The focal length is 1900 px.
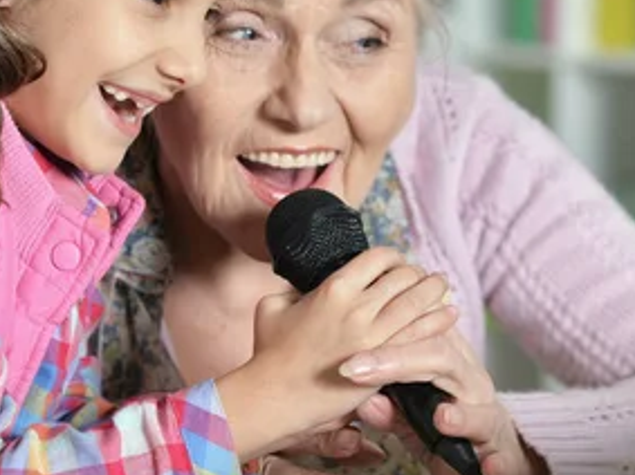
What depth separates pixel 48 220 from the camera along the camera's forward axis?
1.12 m

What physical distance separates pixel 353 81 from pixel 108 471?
44cm

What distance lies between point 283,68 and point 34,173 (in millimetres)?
326

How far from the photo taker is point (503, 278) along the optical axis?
1600 mm

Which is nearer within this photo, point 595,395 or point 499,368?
point 595,395

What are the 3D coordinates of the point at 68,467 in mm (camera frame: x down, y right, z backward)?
(130, -141, -1081)

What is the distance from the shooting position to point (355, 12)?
4.62ft

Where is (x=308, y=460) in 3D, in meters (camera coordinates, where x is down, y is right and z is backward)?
(0.17, -0.01, -1.41)

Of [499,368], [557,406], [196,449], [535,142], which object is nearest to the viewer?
[196,449]

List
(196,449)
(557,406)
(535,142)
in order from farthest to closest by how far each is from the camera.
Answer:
(535,142) → (557,406) → (196,449)

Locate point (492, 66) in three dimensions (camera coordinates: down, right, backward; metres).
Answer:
(-0.39, 0.39, -4.24)

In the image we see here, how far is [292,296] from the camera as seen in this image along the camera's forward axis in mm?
1140

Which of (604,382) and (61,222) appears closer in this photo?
(61,222)

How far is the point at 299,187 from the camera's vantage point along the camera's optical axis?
1.45 metres

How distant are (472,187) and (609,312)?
169 mm

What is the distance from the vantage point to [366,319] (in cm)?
108

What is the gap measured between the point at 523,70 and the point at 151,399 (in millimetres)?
3269

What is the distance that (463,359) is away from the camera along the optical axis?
1.18 m

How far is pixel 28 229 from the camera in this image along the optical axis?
111 cm

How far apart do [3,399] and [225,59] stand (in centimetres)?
38

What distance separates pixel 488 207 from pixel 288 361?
0.55 m

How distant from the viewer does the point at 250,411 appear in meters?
1.08

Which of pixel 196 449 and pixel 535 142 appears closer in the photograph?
pixel 196 449
